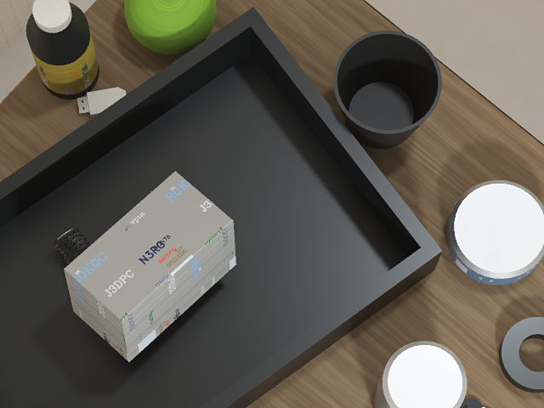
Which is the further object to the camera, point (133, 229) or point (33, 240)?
point (33, 240)

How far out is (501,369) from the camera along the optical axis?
5.484 feet

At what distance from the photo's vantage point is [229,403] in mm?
1590

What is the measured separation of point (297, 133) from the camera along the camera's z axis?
5.642 feet

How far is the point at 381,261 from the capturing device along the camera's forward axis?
1.693 meters

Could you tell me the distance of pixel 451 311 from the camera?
1.686m

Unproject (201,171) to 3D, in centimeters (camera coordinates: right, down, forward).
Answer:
(-6.1, -2.8, 171.1)

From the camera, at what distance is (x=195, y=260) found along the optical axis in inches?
62.07

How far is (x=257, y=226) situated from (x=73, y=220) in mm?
157

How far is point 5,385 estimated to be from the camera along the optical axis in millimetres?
1665

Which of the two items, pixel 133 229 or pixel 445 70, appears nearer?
pixel 133 229

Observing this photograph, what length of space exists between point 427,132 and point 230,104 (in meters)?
0.172

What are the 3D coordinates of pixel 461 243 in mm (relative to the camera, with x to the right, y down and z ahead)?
(158, 33, 1664)

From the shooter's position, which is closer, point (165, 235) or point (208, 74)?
point (165, 235)

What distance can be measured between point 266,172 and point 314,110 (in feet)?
0.286

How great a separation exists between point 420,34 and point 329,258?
42.79 inches

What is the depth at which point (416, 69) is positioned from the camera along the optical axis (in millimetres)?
1681
